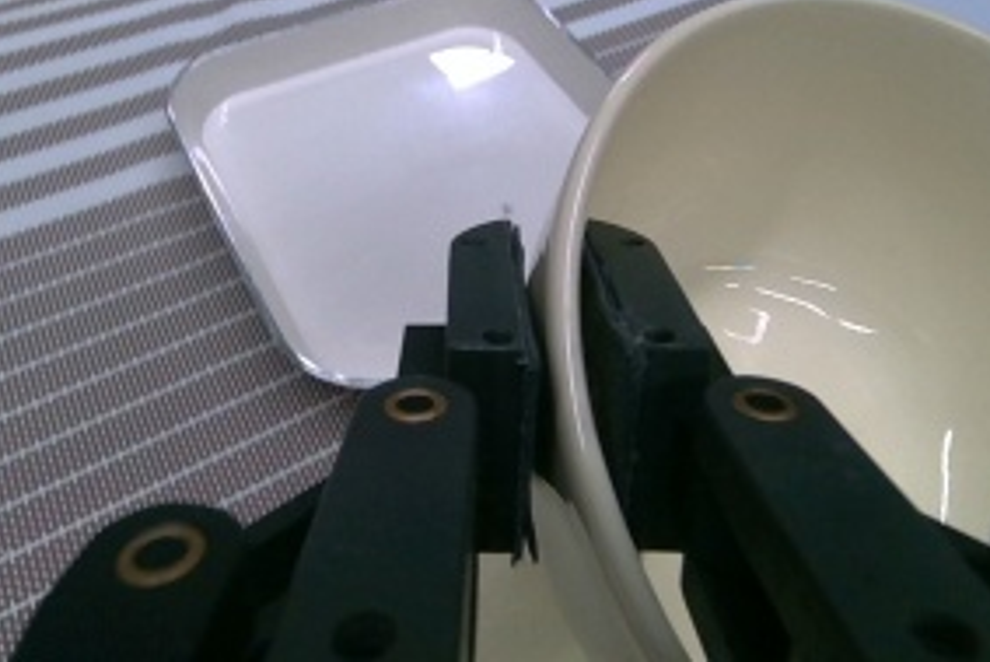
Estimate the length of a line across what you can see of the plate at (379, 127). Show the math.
Physical size ≈ 14.9 cm
Edges: (237, 248), (596, 68)
Size in pixels = √((596 − 237)² + (248 − 68)²) = 402 px
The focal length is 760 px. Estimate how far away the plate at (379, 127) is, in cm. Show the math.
Depth = focal length × physical size / size in pixels = 760 × 14.9 / 402 = 28.2 cm
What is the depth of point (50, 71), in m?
0.28
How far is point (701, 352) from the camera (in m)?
0.07
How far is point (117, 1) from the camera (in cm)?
31.5
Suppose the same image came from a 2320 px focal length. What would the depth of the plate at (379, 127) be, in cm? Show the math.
Depth = focal length × physical size / size in pixels = 2320 × 14.9 / 402 = 86.0 cm
